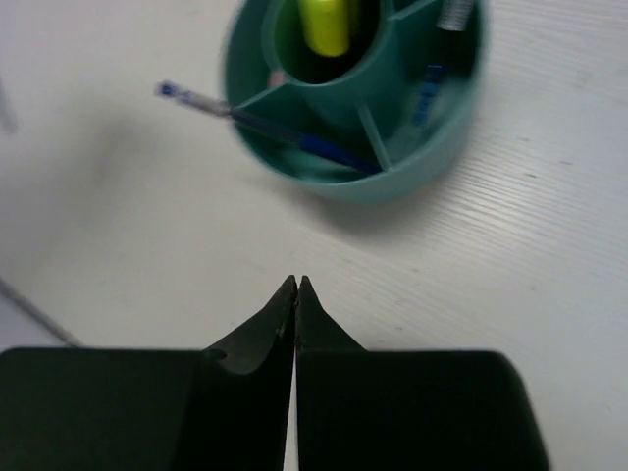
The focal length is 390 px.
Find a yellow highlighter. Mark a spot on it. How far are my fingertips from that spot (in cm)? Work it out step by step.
Where the fingertips would meet: at (298, 284), depth ≈ 14.9 cm
Yellow highlighter: at (326, 17), depth ≈ 17.9 cm
Ahead = object depth − fingertip depth = 17.9 − 14.9 = 3.0 cm
Right of the fingertips ≈ 1.2 cm
Down from the fingertips ≈ -12.2 cm
Total distance = √(ahead² + right² + down²) = √(3.0² + 1.2² + (-12.2)²) = 12.6 cm
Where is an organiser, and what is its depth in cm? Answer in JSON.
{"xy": [354, 100], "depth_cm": 19.8}
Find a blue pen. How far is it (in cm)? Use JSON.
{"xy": [308, 142], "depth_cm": 23.2}
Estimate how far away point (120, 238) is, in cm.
37.3
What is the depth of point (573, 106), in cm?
24.9
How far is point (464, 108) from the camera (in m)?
0.182
